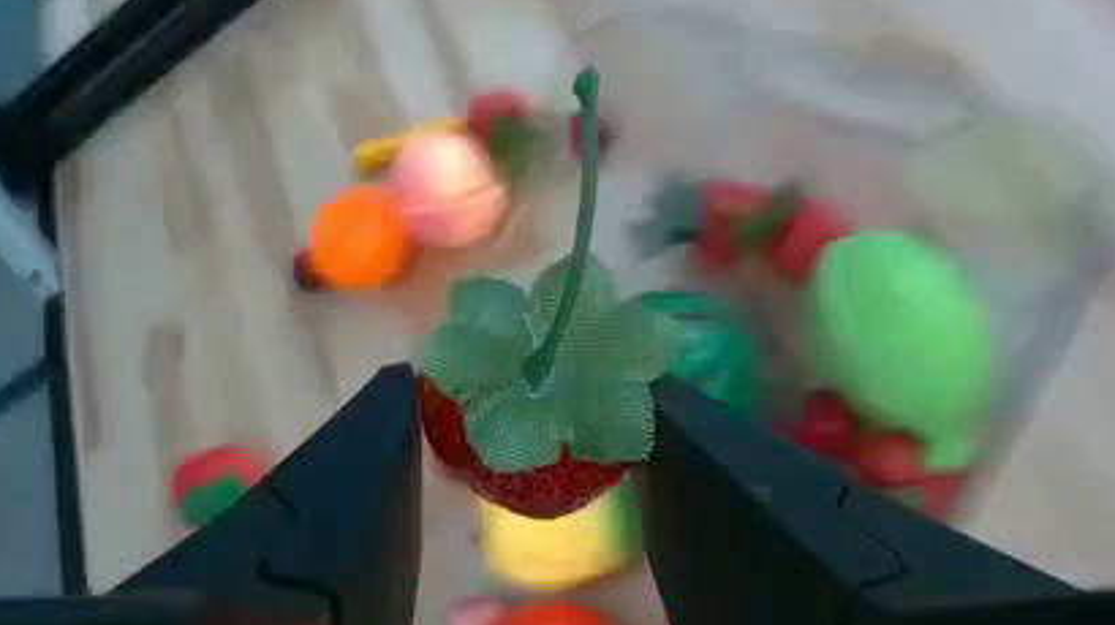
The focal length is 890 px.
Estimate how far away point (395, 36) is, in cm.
51.0
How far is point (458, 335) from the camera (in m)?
0.10
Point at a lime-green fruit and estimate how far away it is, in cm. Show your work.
Position in the image: (893, 300)
Opposite edges: (900, 232), (900, 427)
Apparent size = 427 - 232 = 195 px
Physical size: about 6.2 cm
Distance = focal length * physical size / apparent size = 890 * 6.2 / 195 = 28.3 cm
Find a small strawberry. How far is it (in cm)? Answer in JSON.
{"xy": [542, 365], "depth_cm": 9.3}
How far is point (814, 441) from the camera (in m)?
0.30
